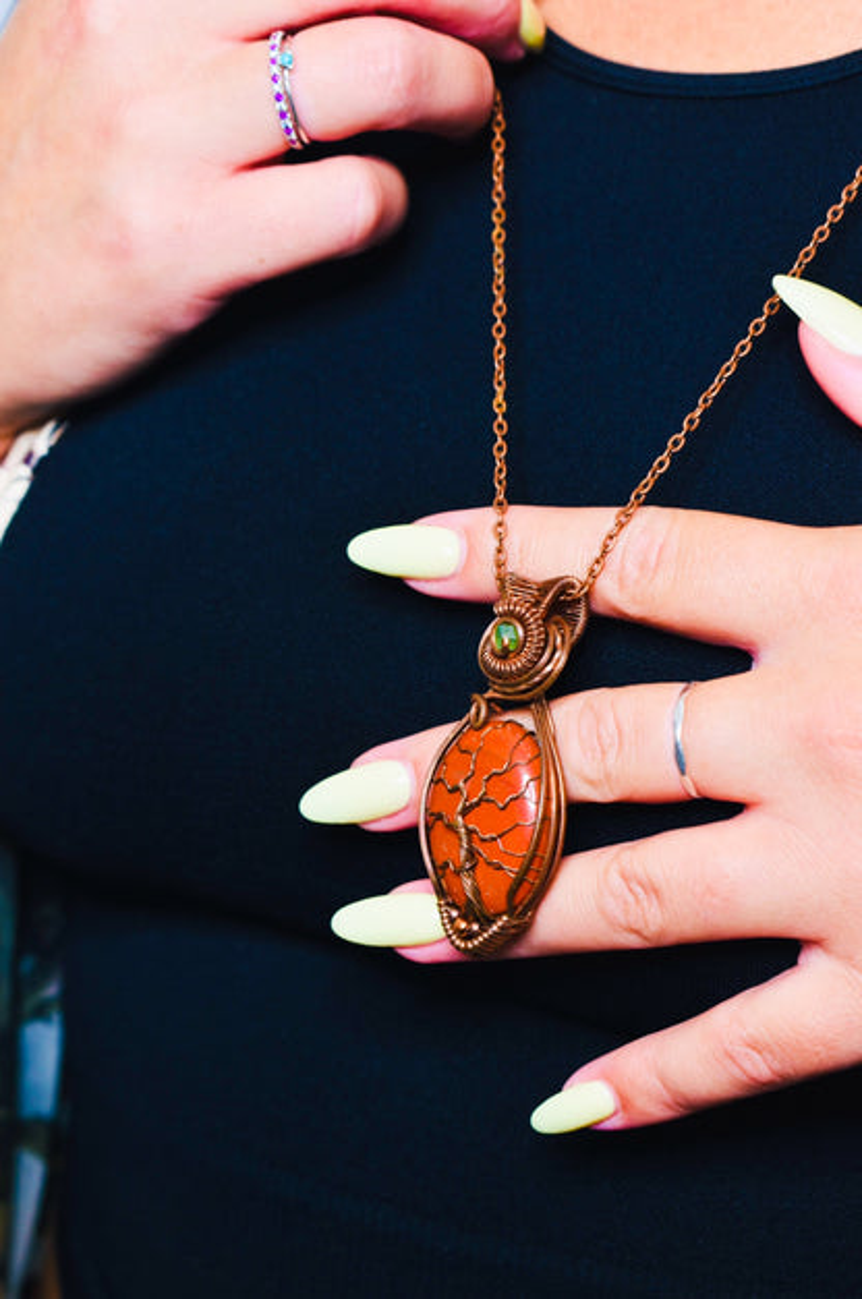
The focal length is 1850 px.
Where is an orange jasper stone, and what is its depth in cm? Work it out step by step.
Pixel: (487, 819)
Edge pixels: (483, 922), (494, 717)
Size in pixels = √((494 - 483)² + (922 - 717)²) = 205 px
Real size ≈ 3.5 cm
Distance = focal length · real size / size in pixels = 1850 · 3.5 / 205 = 31.6 cm
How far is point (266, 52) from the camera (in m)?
0.335
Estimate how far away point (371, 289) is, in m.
0.351
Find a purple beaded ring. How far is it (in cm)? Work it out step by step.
Pixel: (284, 90)
Edge pixels: (276, 32), (295, 148)
Size in pixels = √((295 - 276)² + (148 - 32)²) = 118 px
Real size ≈ 2.1 cm
Distance = focal length · real size / size in pixels = 1850 · 2.1 / 118 = 32.9 cm
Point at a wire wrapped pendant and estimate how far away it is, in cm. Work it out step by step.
Pixel: (504, 773)
Edge pixels: (471, 951), (537, 583)
Size in pixels = √((537 - 471)² + (951 - 583)²) = 374 px
Real size ≈ 6.4 cm
Distance = focal length · real size / size in pixels = 1850 · 6.4 / 374 = 31.7 cm
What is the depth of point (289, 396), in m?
0.349
